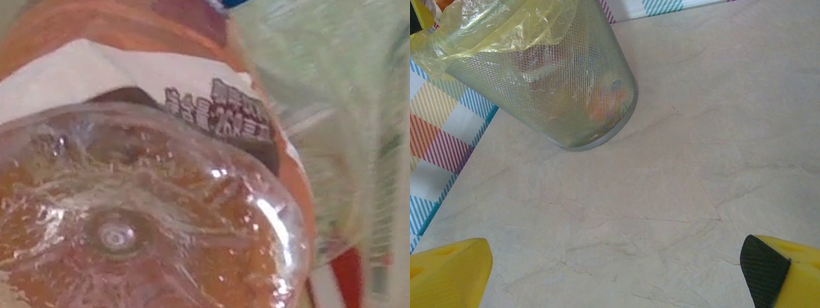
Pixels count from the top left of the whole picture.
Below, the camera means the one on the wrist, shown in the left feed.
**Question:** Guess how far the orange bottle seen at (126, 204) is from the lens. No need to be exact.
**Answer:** About 8 centimetres

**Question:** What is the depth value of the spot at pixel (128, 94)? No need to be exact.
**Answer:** About 7 centimetres

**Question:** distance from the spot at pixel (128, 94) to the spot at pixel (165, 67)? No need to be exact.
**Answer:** About 1 centimetre

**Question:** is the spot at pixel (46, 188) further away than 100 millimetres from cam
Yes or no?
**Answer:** No

